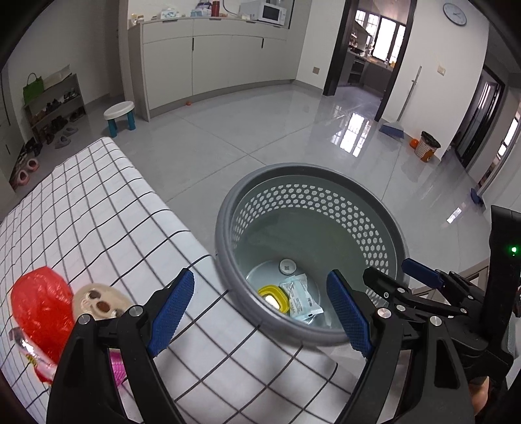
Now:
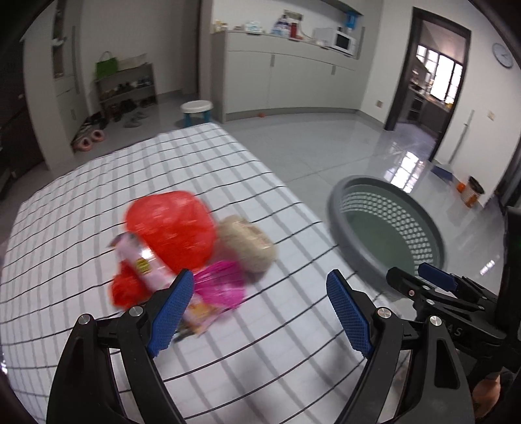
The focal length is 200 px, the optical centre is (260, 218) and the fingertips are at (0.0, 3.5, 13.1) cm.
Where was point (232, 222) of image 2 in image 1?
[82, 299]
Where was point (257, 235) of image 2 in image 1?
[105, 315]
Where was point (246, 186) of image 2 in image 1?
[120, 221]
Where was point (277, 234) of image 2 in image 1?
[148, 291]
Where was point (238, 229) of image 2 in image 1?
[85, 310]
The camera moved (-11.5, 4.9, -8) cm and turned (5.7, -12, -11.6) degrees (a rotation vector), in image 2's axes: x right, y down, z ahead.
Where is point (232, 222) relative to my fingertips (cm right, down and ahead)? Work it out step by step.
In image 1: (82, 299)
Lens distortion: too large to triangulate
Depth by eye ≈ 21.2 cm
Right of the camera = (x - centre x) * depth / focal length = (232 - 260) * 21.2 / 200 = -3.0 cm
Down from the camera = (y - centre y) * depth / focal length = (222 - 218) * 21.2 / 200 = 0.4 cm
Offset = (right, down, depth) - fingertips = (-3.0, 0.4, 21.2) - (0.0, 3.5, 13.1) = (-3.0, -3.1, 8.1) cm
If I closed now, would that point be between the fingertips? no
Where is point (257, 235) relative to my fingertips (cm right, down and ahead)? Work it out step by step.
In image 1: (105, 315)
Lens distortion: too large to triangulate
Depth by eye ≈ 21.2 cm
Right of the camera = (x - centre x) * depth / focal length = (257 - 260) * 21.2 / 200 = -0.3 cm
Down from the camera = (y - centre y) * depth / focal length = (235 - 218) * 21.2 / 200 = 1.8 cm
Offset = (right, down, depth) - fingertips = (-0.3, 1.8, 21.2) - (0.0, 3.5, 13.1) = (-0.3, -1.7, 8.1) cm
If I closed now, would that point be between the fingertips? no
